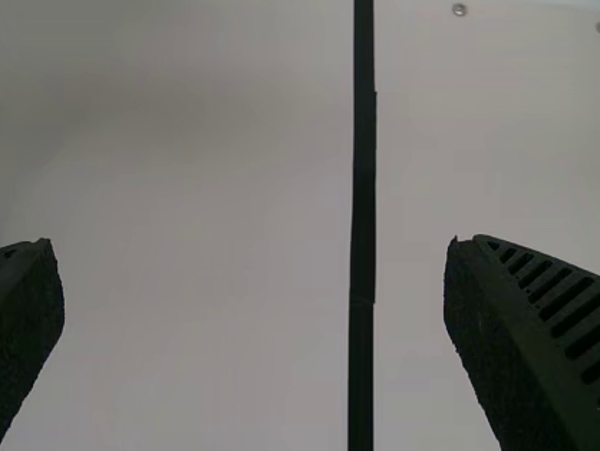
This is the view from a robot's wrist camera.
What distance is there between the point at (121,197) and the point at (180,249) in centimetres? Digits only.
6.0
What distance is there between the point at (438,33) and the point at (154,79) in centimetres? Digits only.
25.1
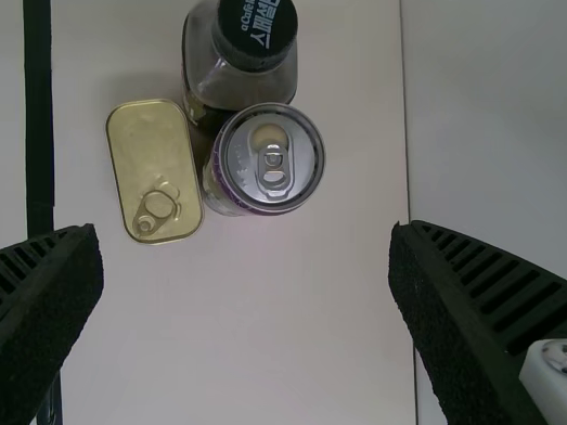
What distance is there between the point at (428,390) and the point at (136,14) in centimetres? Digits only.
41.7
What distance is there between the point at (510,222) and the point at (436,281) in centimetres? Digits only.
23.8
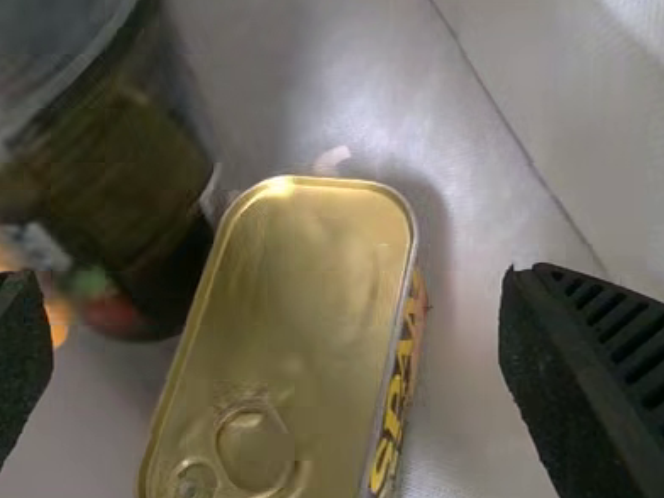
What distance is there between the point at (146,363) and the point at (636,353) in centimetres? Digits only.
16.1
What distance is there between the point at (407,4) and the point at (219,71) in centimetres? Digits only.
8.3
